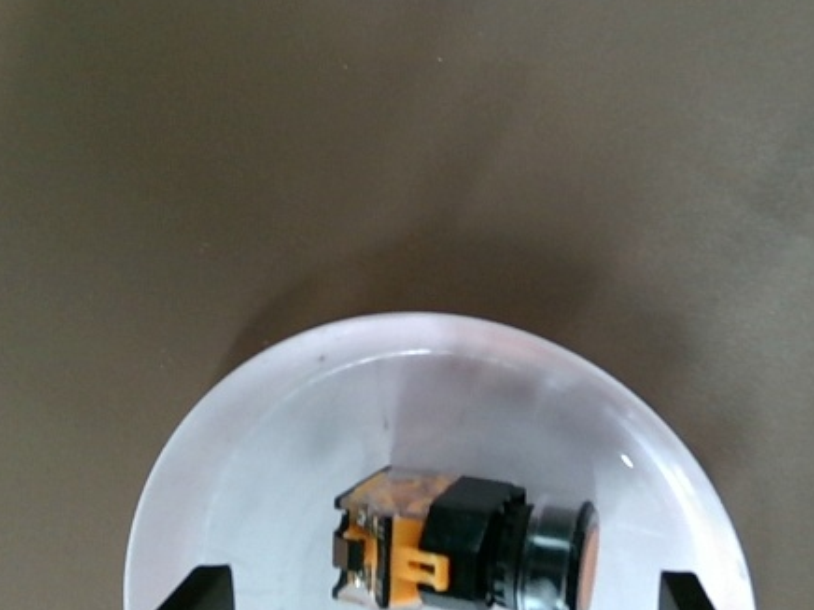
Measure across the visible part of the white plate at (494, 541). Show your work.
True span ≈ 17.8 cm
Edges: (131, 541), (736, 541)
Span in pixels = 736 - 131 = 605 px
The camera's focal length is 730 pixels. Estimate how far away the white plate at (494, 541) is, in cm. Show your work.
Depth = focal length × true span / span in pixels = 730 × 17.8 / 605 = 21.5 cm
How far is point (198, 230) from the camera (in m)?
0.224
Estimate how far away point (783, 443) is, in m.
0.206
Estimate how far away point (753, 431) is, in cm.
20.7
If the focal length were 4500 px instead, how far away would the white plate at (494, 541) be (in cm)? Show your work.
Depth = focal length × true span / span in pixels = 4500 × 17.8 / 605 = 132.4 cm
